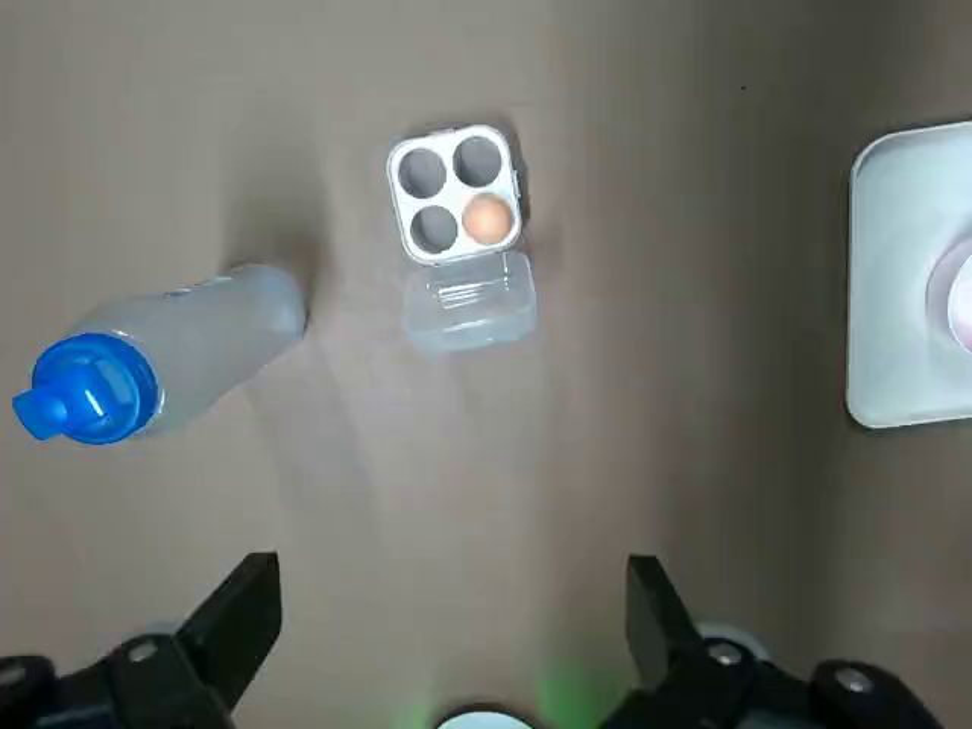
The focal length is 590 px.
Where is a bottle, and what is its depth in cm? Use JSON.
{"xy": [146, 360], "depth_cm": 33.4}
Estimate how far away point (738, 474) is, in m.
0.590
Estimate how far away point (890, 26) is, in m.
0.474
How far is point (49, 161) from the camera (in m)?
0.523
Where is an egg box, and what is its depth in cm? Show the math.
Location: (441, 170)
Endpoints: (442, 132), (469, 256)
Size in the image = sqrt((469 - 442)**2 + (256 - 132)**2) = 127 px
Real size ~ 10.3 cm
Distance = focal length * real size / size in the image = 590 * 10.3 / 127 = 47.9 cm
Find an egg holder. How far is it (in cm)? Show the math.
Location: (471, 299)
Endpoints: (403, 247), (522, 230)
Size in the image = sqrt((522 - 403)**2 + (247 - 230)**2) = 120 px
Real size ~ 10.3 cm
Distance = focal length * real size / size in the image = 590 * 10.3 / 120 = 50.6 cm
